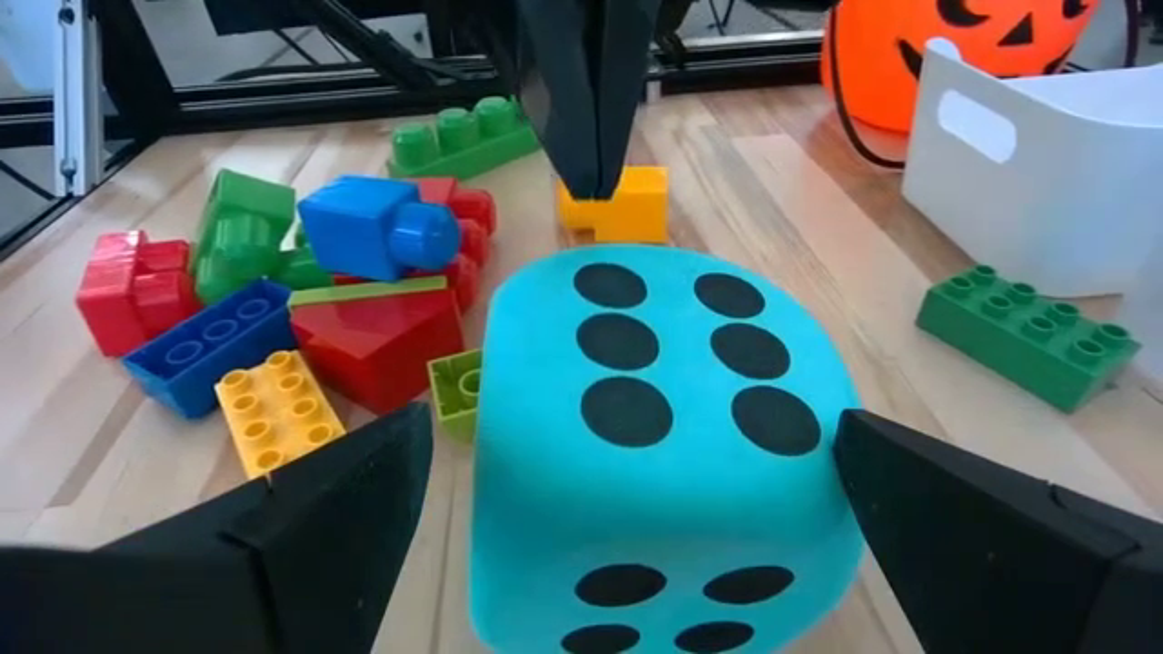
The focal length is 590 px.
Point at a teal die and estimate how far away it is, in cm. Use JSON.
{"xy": [667, 542], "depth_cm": 9.9}
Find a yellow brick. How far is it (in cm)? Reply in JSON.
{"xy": [277, 407], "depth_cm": 20.7}
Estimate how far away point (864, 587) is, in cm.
16.8
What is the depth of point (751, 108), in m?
0.473
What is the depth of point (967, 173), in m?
0.283
